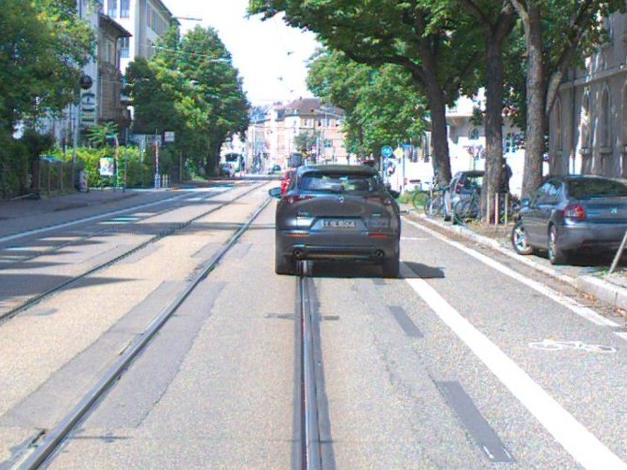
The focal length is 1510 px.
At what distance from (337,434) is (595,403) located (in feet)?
7.83

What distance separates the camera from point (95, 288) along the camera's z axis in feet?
62.2

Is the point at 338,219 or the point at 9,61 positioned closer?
the point at 338,219

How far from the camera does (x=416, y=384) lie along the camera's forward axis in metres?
10.9

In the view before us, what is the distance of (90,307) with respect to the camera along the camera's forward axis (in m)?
16.3

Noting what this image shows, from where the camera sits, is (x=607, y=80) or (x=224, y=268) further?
(x=607, y=80)

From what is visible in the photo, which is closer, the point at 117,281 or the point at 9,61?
the point at 117,281

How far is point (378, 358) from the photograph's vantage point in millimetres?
12451

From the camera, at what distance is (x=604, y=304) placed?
61.7 ft

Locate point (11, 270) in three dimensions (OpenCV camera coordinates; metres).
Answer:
(-4.41, 0.48, 22.15)

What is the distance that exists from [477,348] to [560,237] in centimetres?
1207

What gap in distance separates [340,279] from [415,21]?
3065cm

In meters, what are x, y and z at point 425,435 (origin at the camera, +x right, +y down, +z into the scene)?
(0.66, 1.13, 8.97)

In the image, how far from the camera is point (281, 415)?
9548mm

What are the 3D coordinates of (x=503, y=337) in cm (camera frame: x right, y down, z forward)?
(179, 93, 1427)

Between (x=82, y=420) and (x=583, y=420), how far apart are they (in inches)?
124

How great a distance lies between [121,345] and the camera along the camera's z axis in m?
13.2

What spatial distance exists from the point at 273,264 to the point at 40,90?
29988 millimetres

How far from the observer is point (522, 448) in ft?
28.0

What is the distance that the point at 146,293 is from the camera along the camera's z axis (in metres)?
18.4

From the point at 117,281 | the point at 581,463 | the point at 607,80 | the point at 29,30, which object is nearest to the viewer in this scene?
the point at 581,463

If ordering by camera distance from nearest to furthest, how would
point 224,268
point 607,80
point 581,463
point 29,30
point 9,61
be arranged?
point 581,463, point 224,268, point 607,80, point 29,30, point 9,61

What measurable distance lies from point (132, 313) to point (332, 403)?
6.32 m
